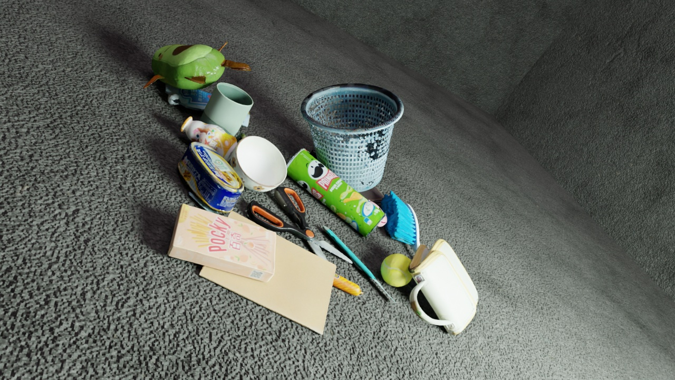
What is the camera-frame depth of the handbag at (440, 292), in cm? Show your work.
Edges: (446, 241), (446, 331)
Physical span parallel to the image plane: about 17.3 cm
Apparent span = 331 - 241 = 90 px
Focal length: about 480 px
Depth = focal length * physical span / apparent span = 480 * 17.3 / 90 = 92.3 cm
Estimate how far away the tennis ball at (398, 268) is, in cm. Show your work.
Edges: (396, 253), (396, 287)
Physical span parallel to the image plane: about 6.7 cm
Apparent span = 287 - 253 = 34 px
Depth = focal length * physical span / apparent span = 480 * 6.7 / 34 = 94.6 cm
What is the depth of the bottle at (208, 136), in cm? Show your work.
Edges: (183, 122), (233, 150)
Physical span parallel to the image plane: about 11.3 cm
Apparent span = sqrt((233 - 183)^2 + (150 - 122)^2) = 57 px
Depth = focal length * physical span / apparent span = 480 * 11.3 / 57 = 95.2 cm
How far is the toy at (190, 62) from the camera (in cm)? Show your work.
Edges: (152, 69), (249, 65)
Physical span parallel to the image plane: about 20.6 cm
Apparent span = sqrt((249 - 152)^2 + (69 - 65)^2) = 97 px
Depth = focal length * physical span / apparent span = 480 * 20.6 / 97 = 101.9 cm
